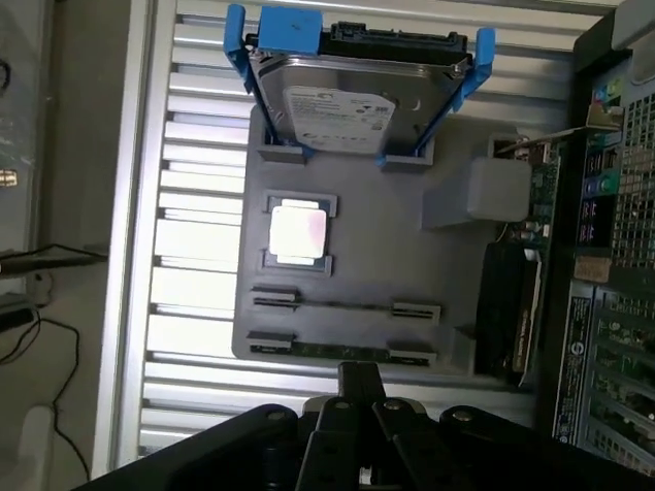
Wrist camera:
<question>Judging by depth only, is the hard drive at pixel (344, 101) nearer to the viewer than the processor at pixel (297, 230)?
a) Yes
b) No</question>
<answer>a</answer>
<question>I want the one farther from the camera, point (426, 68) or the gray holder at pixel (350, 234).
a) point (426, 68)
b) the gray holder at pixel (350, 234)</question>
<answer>b</answer>
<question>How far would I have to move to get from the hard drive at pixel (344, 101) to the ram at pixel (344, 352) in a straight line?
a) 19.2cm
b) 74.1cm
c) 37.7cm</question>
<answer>a</answer>
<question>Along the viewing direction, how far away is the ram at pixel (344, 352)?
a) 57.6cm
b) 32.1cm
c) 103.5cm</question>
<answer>b</answer>
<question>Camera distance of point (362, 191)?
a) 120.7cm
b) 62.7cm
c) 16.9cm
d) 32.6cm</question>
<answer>d</answer>
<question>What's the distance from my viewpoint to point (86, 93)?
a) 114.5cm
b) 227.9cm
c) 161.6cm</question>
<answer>a</answer>
